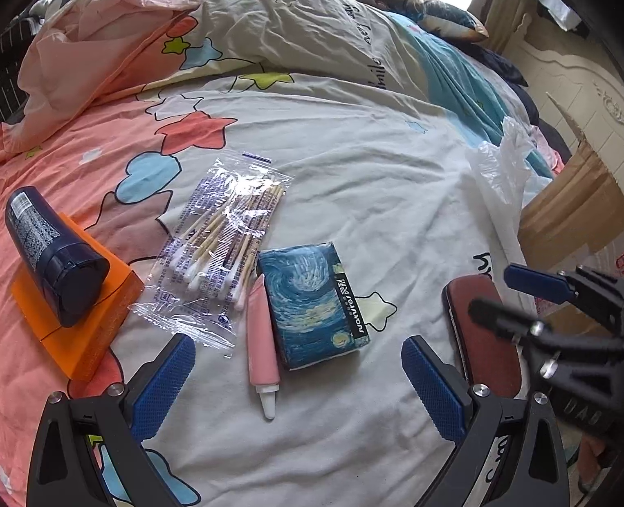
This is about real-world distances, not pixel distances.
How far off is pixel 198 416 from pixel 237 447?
0.089ft

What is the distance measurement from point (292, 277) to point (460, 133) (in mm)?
404

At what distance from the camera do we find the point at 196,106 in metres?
0.230

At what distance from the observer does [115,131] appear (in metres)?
0.189

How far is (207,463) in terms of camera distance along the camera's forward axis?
9.0cm

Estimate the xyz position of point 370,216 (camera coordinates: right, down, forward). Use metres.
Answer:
(0.046, -0.029, 0.191)

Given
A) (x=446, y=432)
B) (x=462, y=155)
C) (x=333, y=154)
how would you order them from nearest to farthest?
1. (x=446, y=432)
2. (x=333, y=154)
3. (x=462, y=155)

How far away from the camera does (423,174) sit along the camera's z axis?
0.235m

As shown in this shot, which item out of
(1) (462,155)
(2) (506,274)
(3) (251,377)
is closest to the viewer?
(3) (251,377)

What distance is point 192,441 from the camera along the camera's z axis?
9.4cm

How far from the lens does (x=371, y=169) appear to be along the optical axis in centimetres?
21.8

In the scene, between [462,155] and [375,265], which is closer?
[375,265]

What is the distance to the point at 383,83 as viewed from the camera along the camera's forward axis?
1.044ft

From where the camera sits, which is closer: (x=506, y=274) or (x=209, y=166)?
(x=506, y=274)

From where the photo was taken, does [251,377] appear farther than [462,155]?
No

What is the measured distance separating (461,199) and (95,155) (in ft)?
1.247

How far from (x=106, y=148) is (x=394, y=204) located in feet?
0.937

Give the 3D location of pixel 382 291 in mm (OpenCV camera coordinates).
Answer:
(46, 25, 161)

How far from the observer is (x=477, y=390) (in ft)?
0.210

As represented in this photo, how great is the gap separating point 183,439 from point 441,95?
57.8cm

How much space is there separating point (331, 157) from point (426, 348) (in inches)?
6.93

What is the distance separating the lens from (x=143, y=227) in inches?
5.80

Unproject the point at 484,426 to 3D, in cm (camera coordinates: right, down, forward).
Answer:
(5.2, 4.9, 4.7)
